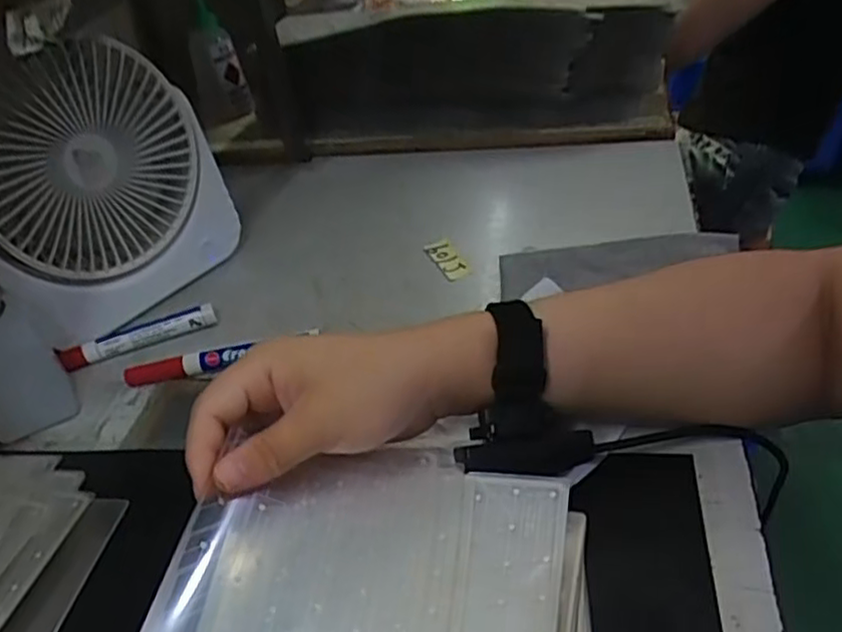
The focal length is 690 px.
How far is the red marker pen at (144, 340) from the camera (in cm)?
51.7
